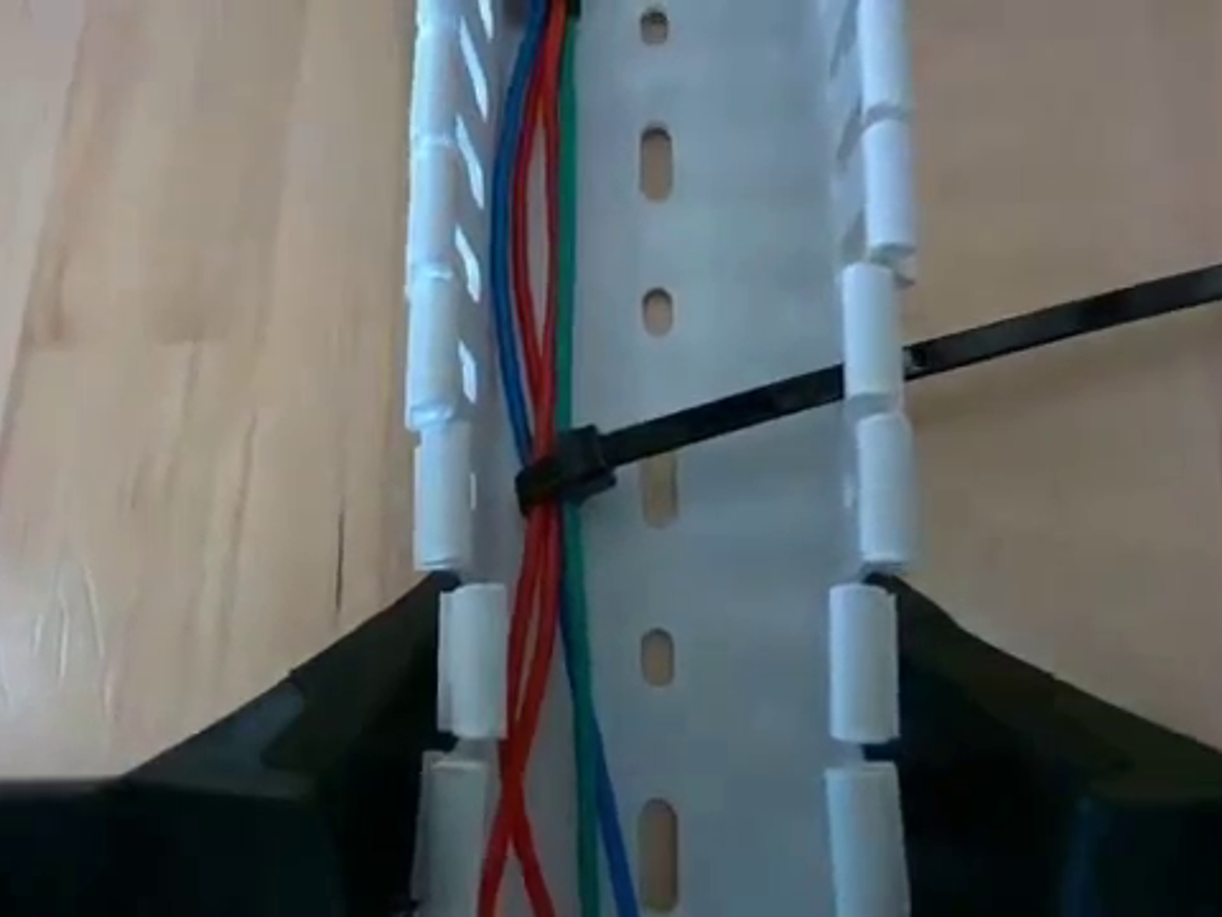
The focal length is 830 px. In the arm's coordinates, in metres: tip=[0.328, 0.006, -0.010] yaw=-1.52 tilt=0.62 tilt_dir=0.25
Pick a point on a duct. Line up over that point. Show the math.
Duct: pixel (731, 485)
Going straight down, the gripper lands at: (649, 611)
Gap right in the picture ~ 0.012 m
Gap up in the picture ~ 0.017 m
Picture right, in the arm's axes = (cos(yaw), sin(yaw)) = (cos(-1.52), sin(-1.52)) = (0.051, -0.999)
Picture up, in the arm's axes = (-sin(yaw), cos(yaw)) = (0.999, 0.051)
Move = gap right * picture right + gap up * picture up = 0.012 * (0.051, -0.999) + 0.017 * (0.999, 0.051) = (0.018, -0.011) m
New position = tip + move = (0.328, 0.006) + (0.018, -0.011) = (0.346, -0.005) m
Length of the move = sqrt(0.018**2 + (-0.011)**2) = 0.021 m
Already lined up (within 0.02 m)? 0.021 >= 0.02, so no
